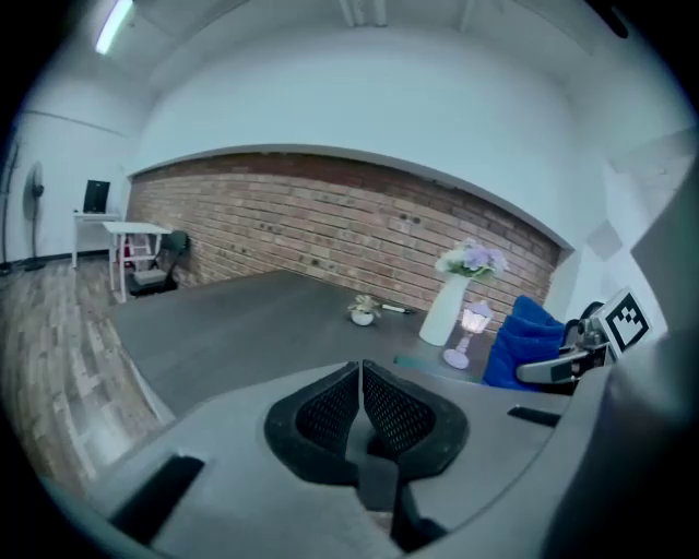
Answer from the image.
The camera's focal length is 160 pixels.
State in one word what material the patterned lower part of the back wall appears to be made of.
Brick
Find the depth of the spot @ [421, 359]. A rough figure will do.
Approximately 39 centimeters
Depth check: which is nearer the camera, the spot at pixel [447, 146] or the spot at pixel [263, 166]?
The spot at pixel [447, 146]
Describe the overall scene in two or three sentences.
A black two-fingered gripper points across a dark grey table in an indoor room. On the table are a small potted plant, a pen-like object, a vase of flowers, a small lamp-shaped ornament and something blue and crumpled beside another device bearing a black-and-white marker. In the background there are white tables, a chair, a standing fan and a wood-look floor.
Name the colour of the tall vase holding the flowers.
White
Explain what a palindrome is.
A palindrome is a word or phrase that reads the same forwards and backwards, such as "level".
